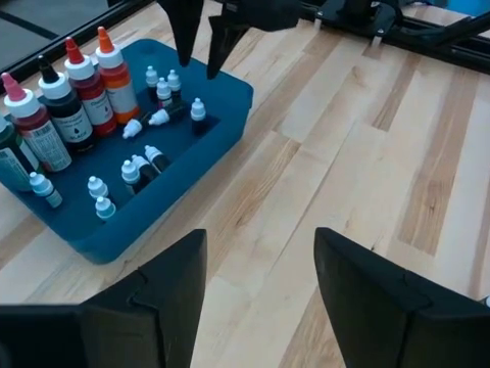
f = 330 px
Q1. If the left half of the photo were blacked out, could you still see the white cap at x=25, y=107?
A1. no

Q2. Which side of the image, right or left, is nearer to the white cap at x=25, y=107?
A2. left

